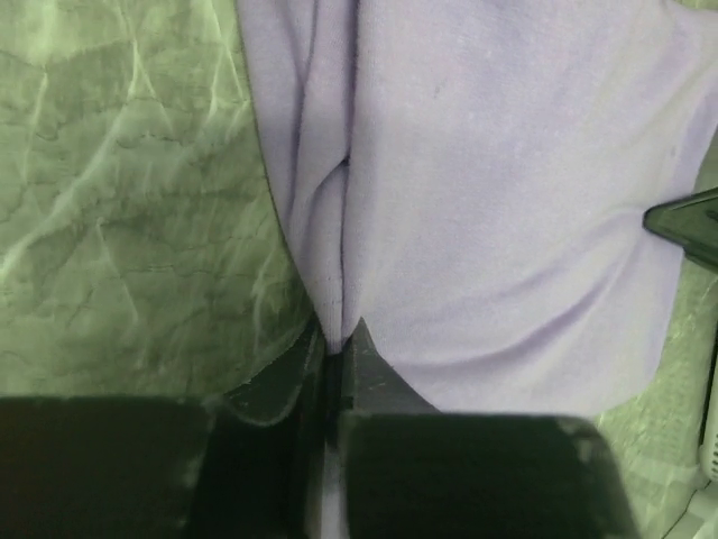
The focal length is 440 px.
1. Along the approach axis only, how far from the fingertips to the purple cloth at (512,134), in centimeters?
8.6 centimeters
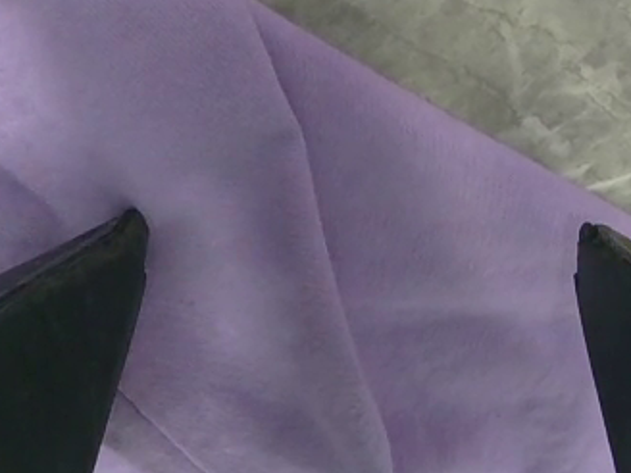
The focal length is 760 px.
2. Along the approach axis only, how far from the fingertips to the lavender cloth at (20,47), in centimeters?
1.8 centimeters
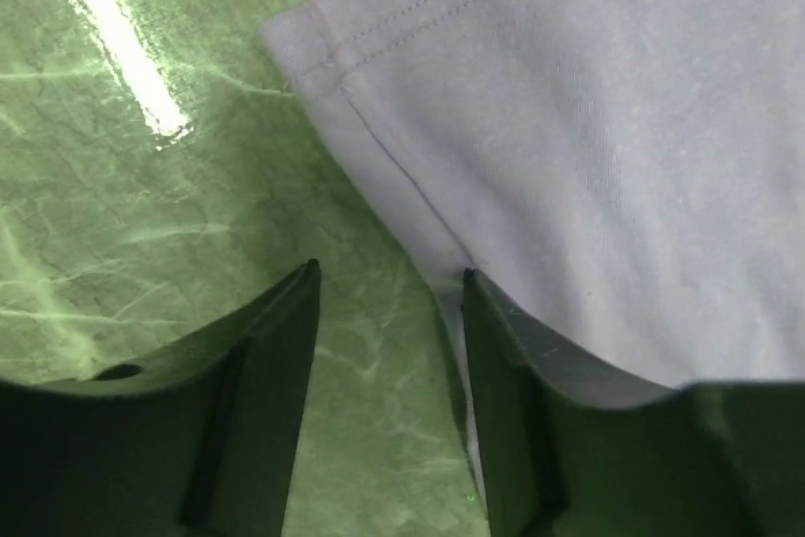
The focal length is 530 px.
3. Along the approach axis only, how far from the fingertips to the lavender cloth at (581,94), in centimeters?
4.8 centimeters
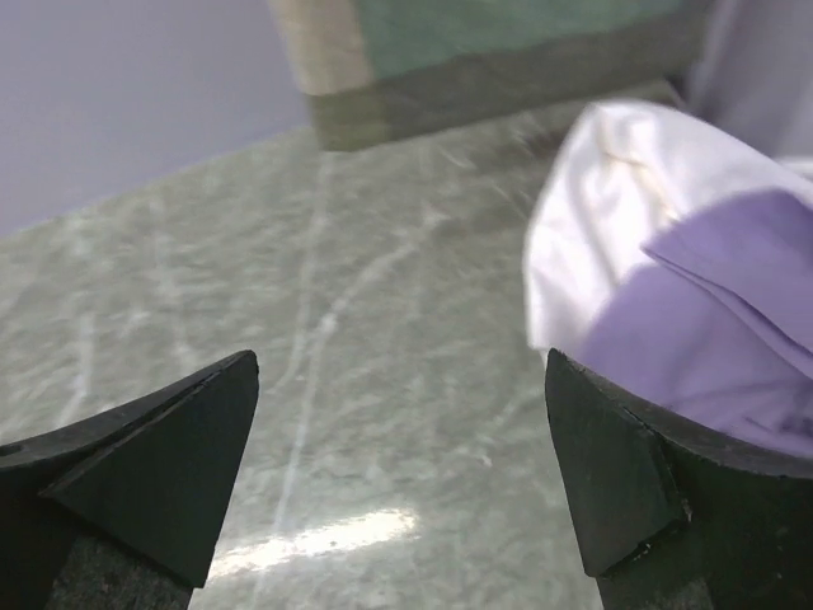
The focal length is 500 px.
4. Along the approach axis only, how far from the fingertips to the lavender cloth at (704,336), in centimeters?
6.9 centimeters
